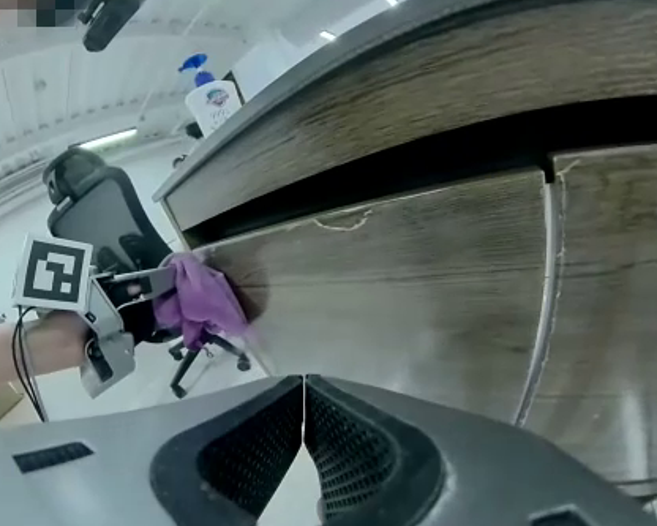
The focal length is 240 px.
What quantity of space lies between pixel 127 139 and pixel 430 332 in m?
5.083

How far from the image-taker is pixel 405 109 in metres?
0.112

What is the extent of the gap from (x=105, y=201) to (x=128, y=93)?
3511 millimetres

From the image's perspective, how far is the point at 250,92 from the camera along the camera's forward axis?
2950mm

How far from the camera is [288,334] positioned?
0.961ft

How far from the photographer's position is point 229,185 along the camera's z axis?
20.1cm

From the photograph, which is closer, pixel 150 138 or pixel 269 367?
pixel 269 367

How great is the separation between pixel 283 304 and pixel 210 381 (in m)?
1.067

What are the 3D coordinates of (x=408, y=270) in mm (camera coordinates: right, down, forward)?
(57, 6, 167)

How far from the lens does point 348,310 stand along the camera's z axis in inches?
8.59

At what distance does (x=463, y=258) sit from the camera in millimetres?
143

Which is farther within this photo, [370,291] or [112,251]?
[112,251]

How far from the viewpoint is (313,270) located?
212 millimetres

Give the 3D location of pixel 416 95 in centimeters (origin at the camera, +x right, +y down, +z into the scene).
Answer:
(4.6, -8.5, 10.5)

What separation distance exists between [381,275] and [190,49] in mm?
3903

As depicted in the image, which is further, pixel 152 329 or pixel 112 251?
pixel 112 251

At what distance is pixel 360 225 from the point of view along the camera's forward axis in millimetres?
166
